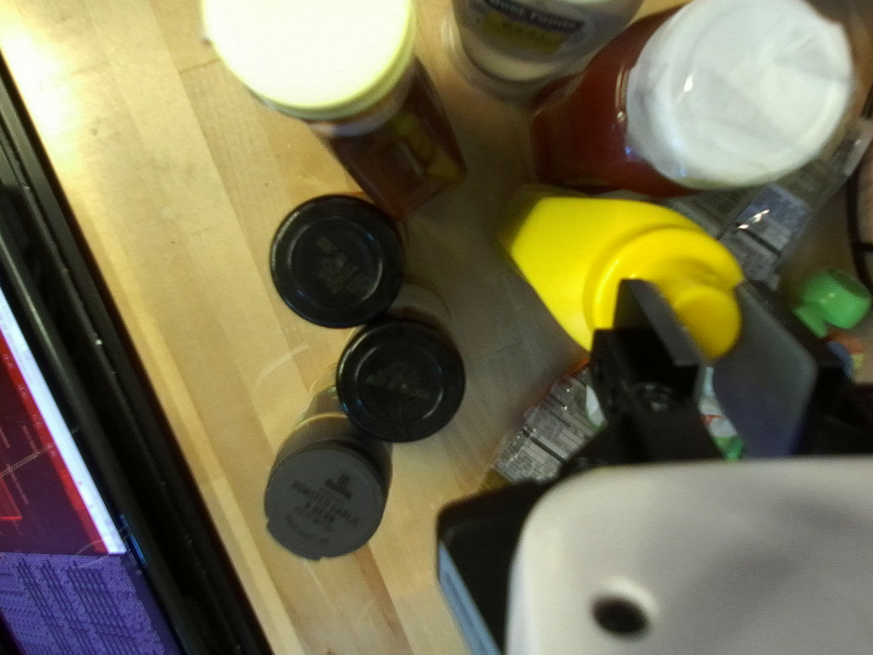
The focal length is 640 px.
Q1. Can you tell how far the yellow bottle is from the camera (cm)? Reply in plain English.
A1. The image puts the yellow bottle at a depth of 18.5 cm.

Q2. Measure how far the grey-lidded spice jar near 328,485 and the yellow bottle near 582,242 are from each other. I need it in cm. Reply in plain English.
A2. A string stretched from the grey-lidded spice jar near 328,485 to the yellow bottle near 582,242 would measure 11.7 cm.

Q3. width of the grey-lidded spice jar near 328,485 (cm)? Reply in plain English.
A3. For the grey-lidded spice jar near 328,485, the width is 4.2 cm.

Q4. Distance of the grey-lidded spice jar near 328,485 from the lens (cm)? Reply in plain English.
A4. From the viewpoint of this photo, the grey-lidded spice jar near 328,485 is 21.7 cm away.

